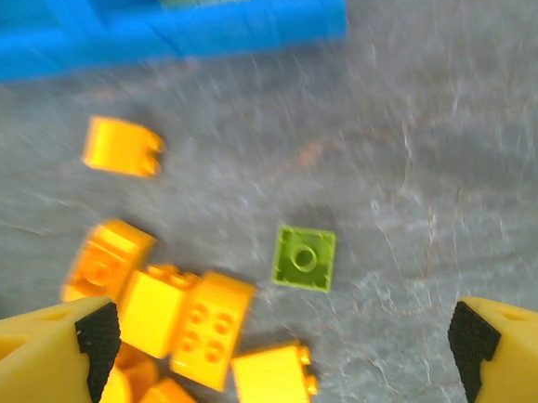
how wide would u say the small green lego at pixel (304, 256) is
Report lengths in cm. No need to be exact. Format: JSON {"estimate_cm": 3}
